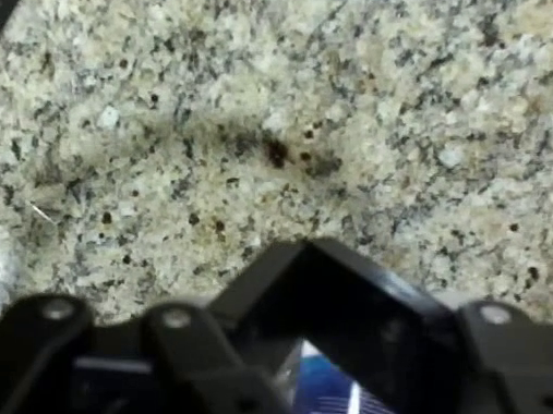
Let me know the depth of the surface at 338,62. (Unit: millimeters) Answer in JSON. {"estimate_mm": 327}
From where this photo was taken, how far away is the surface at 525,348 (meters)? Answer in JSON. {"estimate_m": 0.126}
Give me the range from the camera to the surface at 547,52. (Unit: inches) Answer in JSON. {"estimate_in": 12.4}
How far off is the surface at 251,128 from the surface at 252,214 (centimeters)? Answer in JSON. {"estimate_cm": 3.8}
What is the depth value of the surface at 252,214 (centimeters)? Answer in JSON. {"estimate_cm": 34.8}
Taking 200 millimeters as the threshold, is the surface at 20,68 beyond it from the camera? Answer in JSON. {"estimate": true}
